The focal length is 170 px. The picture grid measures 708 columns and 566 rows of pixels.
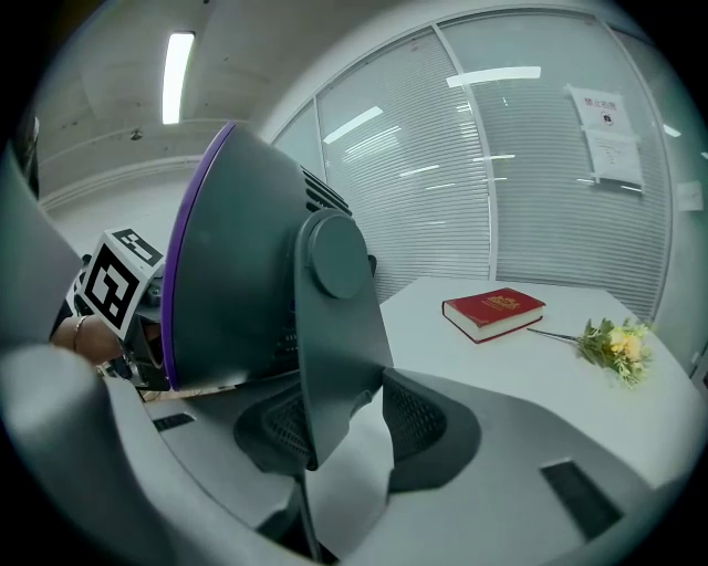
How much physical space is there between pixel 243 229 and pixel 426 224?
3.220ft

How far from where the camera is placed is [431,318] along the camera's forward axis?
493mm

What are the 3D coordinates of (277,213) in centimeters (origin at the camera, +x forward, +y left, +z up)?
(6.7, 3.5, 3.3)

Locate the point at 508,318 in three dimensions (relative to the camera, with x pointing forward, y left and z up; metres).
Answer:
(0.324, -0.376, -0.077)

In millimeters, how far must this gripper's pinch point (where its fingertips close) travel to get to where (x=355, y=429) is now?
195

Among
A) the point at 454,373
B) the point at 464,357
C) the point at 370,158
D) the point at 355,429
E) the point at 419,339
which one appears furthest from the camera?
the point at 370,158

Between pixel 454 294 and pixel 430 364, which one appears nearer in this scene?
pixel 430 364

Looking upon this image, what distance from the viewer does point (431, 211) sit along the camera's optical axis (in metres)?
0.821

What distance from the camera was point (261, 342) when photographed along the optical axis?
0.065 m

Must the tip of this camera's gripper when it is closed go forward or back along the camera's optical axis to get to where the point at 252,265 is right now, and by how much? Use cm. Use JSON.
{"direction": "back", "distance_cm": 4.8}

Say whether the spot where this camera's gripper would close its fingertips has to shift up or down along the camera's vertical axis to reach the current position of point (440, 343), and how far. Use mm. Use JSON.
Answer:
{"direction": "down", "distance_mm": 84}

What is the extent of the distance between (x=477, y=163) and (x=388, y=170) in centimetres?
50.4

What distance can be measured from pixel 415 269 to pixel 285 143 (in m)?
1.913

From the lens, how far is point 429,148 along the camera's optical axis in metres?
0.701

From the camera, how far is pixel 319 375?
68mm

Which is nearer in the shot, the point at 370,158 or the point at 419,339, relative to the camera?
the point at 419,339

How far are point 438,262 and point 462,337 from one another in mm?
613

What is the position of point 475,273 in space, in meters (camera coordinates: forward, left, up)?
(0.770, -0.628, 0.074)

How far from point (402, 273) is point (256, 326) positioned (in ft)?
3.488

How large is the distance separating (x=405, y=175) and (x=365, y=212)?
1.195ft

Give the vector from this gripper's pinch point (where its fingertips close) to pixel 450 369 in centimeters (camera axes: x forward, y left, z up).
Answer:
(18.4, -19.8, -11.3)

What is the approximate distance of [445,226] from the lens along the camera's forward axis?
0.801 meters

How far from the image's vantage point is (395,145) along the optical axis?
806mm

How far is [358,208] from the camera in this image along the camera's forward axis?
1124mm

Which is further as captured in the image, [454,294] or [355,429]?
[454,294]

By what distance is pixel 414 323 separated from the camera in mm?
487

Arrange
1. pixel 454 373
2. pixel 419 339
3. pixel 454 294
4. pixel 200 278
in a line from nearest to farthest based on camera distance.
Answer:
pixel 200 278
pixel 454 373
pixel 419 339
pixel 454 294
